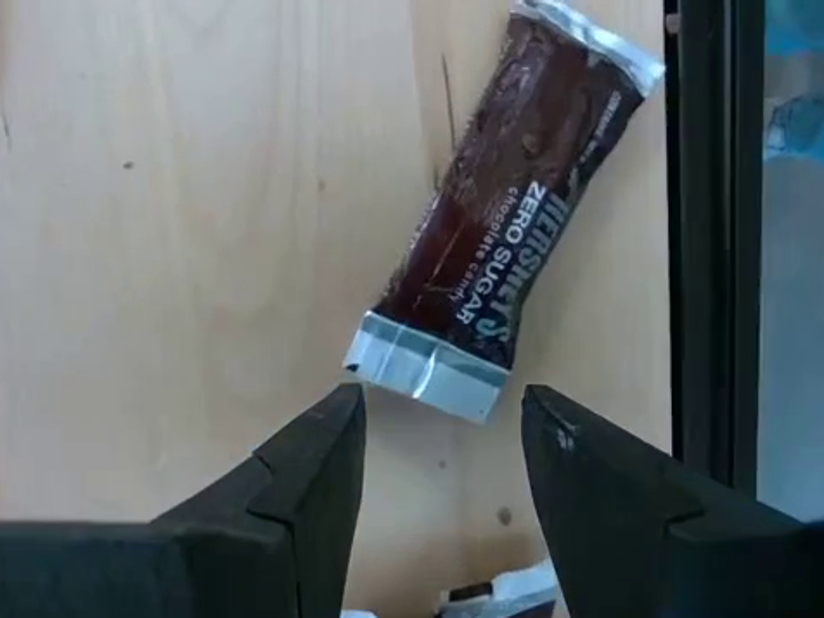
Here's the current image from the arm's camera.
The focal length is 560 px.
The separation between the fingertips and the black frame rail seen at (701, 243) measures 6.8 cm.
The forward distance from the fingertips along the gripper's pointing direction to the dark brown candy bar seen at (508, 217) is 1.0 cm.
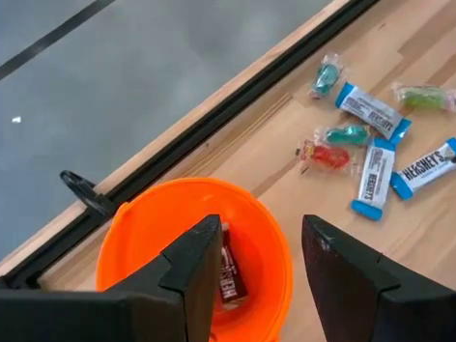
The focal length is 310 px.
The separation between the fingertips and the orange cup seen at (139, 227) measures 18.4 cm.
